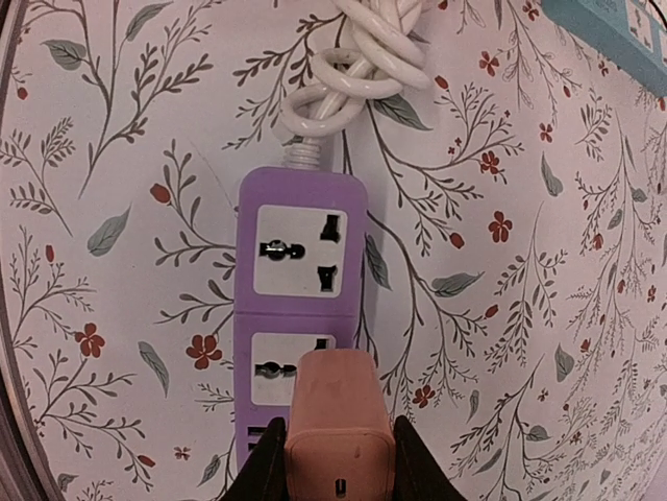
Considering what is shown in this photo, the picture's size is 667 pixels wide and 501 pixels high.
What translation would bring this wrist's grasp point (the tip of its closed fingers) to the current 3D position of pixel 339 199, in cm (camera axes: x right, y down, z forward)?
(0.0, -7.1, 4.0)

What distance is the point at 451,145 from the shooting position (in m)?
0.171

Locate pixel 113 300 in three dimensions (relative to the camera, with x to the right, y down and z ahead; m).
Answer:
(-0.108, 0.025, 0.149)

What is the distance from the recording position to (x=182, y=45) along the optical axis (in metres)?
0.139

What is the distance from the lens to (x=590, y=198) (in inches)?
7.66

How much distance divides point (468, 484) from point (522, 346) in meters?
0.115

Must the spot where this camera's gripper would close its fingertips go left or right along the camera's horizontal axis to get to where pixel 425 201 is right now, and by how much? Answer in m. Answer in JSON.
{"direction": "right", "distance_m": 0.044}

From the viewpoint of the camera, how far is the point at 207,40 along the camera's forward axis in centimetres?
14.1

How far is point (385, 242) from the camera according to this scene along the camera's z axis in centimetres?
17.1

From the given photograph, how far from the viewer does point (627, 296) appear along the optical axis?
217 mm

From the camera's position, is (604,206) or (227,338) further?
(604,206)

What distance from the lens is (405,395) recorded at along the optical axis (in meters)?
0.186

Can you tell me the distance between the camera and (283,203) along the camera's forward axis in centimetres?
12.9

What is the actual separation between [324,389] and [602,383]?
0.912 ft

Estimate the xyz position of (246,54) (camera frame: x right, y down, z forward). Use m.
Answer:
(-0.041, -0.090, 0.146)

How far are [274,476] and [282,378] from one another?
7.0 centimetres

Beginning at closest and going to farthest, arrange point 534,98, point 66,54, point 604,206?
point 66,54
point 534,98
point 604,206

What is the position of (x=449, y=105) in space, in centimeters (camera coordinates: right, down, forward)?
(5.9, -7.3, 16.8)

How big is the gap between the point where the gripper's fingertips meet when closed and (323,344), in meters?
0.049

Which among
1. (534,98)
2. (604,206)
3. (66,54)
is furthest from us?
(604,206)

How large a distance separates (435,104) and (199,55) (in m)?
0.118

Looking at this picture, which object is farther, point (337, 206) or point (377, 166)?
point (377, 166)

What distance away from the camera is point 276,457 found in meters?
0.072

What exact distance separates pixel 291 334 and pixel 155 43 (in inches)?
5.85

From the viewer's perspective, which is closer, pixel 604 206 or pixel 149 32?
pixel 149 32

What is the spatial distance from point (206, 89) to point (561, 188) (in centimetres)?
20.7

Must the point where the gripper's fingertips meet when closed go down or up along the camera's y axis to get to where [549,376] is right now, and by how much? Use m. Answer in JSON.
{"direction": "down", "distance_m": 0.037}
